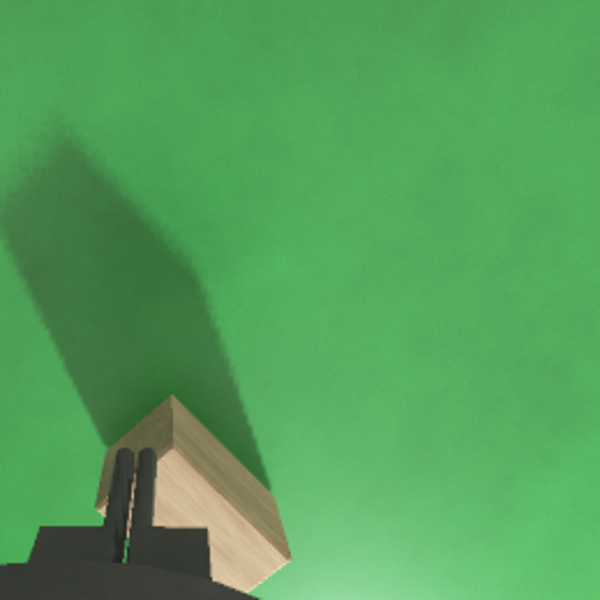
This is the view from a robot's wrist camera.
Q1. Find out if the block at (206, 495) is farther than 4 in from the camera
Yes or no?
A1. yes

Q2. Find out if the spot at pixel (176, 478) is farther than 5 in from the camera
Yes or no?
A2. yes

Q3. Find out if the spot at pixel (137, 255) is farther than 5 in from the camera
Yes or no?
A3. yes

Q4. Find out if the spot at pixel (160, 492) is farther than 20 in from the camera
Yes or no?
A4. no

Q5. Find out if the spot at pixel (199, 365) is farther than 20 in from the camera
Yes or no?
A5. no

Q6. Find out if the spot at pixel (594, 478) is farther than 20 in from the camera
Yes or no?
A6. no

